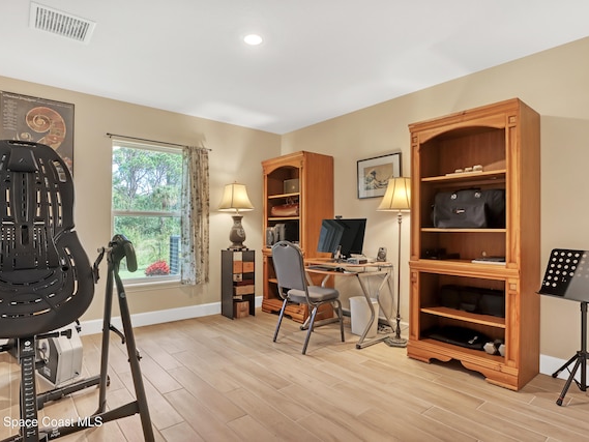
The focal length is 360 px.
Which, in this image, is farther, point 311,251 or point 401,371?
point 311,251

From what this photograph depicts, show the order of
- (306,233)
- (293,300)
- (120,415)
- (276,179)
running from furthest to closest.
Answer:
(276,179)
(306,233)
(293,300)
(120,415)

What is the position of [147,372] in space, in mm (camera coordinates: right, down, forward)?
(-1160, 1191, 2829)

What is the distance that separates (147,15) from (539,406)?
3.65 metres

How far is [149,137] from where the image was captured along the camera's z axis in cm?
426

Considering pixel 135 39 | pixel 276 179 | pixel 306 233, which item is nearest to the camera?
pixel 135 39

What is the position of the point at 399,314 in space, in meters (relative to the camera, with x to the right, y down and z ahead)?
(1.09, 0.97, 3.76)

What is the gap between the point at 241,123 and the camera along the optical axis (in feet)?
16.2

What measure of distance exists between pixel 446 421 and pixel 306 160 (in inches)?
121

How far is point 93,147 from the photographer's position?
388 cm

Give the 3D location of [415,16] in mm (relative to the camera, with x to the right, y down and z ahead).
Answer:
(821, -1391, 2443)

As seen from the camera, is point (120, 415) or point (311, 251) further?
point (311, 251)

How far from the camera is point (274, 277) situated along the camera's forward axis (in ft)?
16.2

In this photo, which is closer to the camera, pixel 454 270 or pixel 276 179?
pixel 454 270

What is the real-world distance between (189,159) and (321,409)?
3.27m

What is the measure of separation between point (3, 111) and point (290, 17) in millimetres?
2895

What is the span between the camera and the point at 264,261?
494 centimetres

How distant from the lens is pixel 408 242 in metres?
3.82

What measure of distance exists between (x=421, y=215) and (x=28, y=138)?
12.5ft

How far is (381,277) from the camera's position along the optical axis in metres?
4.04

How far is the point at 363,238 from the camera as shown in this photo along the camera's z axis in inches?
156

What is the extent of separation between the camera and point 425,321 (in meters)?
3.25

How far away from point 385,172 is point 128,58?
273cm
